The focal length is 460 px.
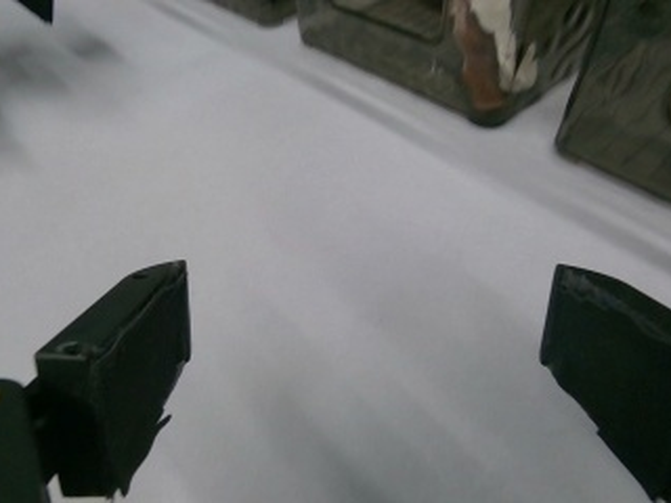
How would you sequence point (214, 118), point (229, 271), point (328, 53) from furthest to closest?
point (328, 53)
point (214, 118)
point (229, 271)

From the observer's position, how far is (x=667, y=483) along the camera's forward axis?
67 mm

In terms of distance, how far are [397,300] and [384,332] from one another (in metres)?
0.01

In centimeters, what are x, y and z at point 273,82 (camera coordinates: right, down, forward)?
(-3.6, -9.9, 26.5)

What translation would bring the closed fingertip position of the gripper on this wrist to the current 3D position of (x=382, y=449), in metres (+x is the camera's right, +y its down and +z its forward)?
(0.008, 0.049, 0.016)

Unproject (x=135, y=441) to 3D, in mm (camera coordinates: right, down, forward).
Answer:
(-31, 30, 70)

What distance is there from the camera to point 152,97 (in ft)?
0.88

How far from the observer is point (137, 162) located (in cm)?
22.8

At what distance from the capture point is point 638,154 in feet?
0.58

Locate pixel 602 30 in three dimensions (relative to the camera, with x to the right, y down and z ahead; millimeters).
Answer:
(95, -79, 164)

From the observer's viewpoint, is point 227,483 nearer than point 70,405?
No

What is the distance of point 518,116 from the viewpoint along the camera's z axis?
22.5cm

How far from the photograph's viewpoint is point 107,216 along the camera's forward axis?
203 mm

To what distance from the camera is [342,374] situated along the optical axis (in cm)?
14.5

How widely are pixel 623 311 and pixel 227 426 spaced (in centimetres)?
10.9

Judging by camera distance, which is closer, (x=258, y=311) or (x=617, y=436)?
(x=617, y=436)

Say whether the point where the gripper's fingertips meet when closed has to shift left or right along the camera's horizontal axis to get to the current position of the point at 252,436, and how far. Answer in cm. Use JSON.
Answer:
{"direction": "left", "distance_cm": 3.0}

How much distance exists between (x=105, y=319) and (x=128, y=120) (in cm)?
22.0

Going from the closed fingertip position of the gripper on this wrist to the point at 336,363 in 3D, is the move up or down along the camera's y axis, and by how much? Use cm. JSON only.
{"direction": "down", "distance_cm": 3.0}

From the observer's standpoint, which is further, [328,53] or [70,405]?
[328,53]

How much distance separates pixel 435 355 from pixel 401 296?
0.03 metres

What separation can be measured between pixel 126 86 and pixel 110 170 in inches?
3.33

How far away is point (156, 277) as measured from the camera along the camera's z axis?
84mm

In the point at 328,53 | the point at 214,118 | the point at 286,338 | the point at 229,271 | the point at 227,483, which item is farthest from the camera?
the point at 328,53

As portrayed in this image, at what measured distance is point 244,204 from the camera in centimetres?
20.0

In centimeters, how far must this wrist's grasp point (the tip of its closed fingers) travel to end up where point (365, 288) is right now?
5.4
